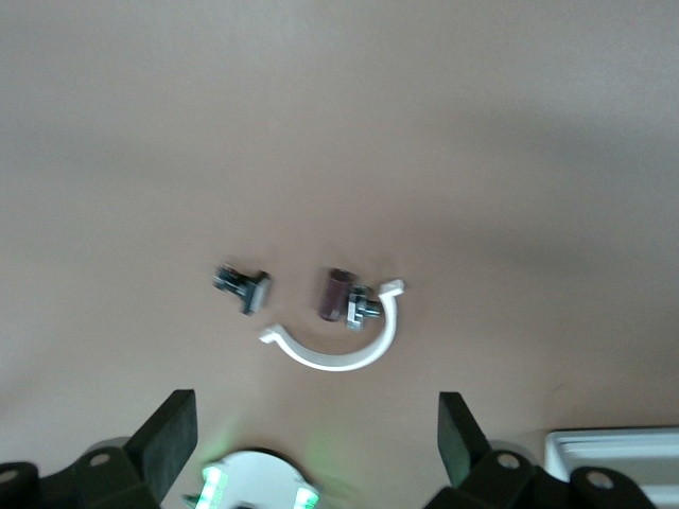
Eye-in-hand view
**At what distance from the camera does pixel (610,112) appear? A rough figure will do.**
16in

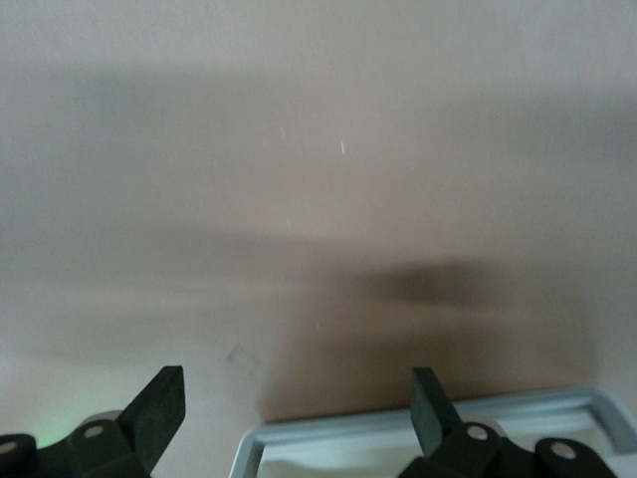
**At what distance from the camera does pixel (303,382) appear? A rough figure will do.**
12in

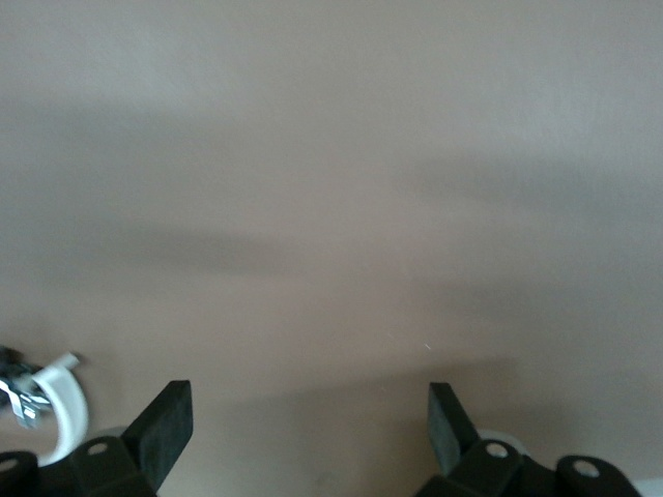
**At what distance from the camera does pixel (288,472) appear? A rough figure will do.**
16in

